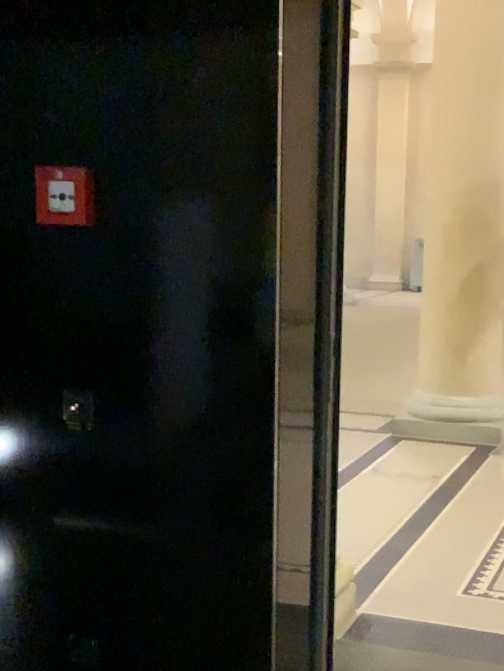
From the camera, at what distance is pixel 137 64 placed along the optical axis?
8.12ft

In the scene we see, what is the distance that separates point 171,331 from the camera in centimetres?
253

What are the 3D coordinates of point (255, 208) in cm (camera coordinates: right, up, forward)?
(1, 28, 240)

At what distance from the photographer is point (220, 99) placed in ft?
7.91

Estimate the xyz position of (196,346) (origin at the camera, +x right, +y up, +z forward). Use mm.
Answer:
(-131, -28, 2520)

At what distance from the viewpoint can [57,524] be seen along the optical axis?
2698 millimetres

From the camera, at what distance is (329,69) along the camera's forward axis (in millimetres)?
2641

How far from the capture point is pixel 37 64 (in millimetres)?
2575

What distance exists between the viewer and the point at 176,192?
2.47 meters

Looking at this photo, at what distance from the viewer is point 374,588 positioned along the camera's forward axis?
3.97 meters

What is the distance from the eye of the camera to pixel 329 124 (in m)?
2.66
